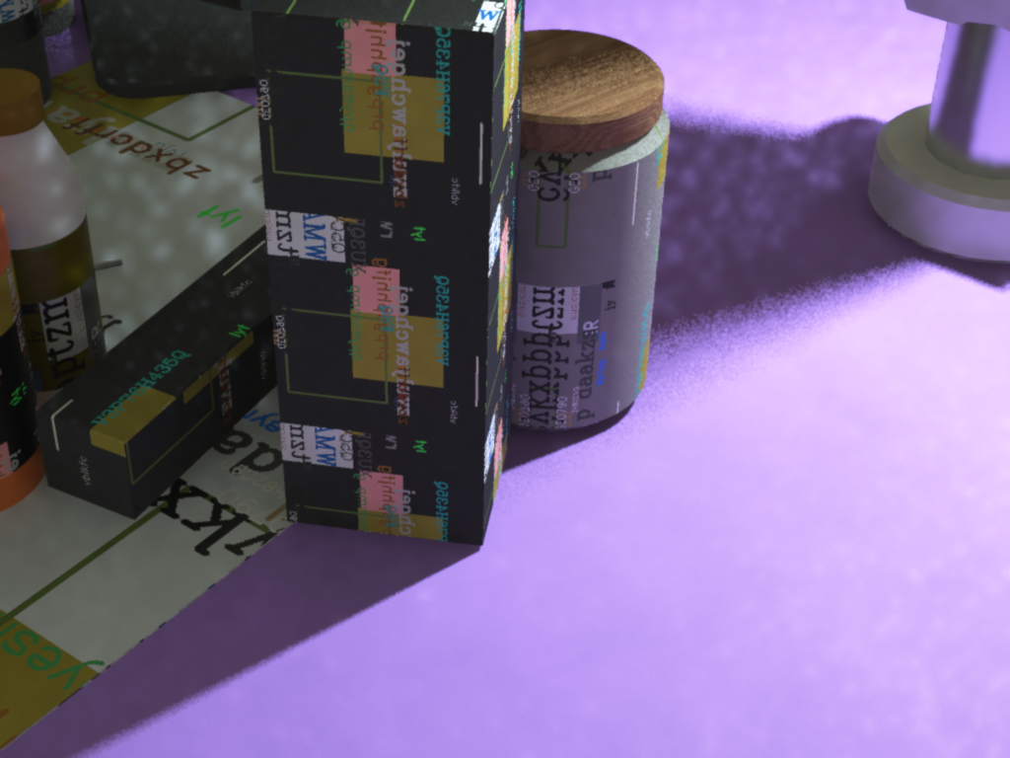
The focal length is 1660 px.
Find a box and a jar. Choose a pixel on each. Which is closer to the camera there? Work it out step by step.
Box: at (392, 255), depth ≈ 55.4 cm
Jar: at (586, 227), depth ≈ 62.0 cm
Compare the depths: 55.4 < 62.0
Answer: box
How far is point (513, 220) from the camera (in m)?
0.604
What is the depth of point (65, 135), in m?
0.875
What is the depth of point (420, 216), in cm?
54.3
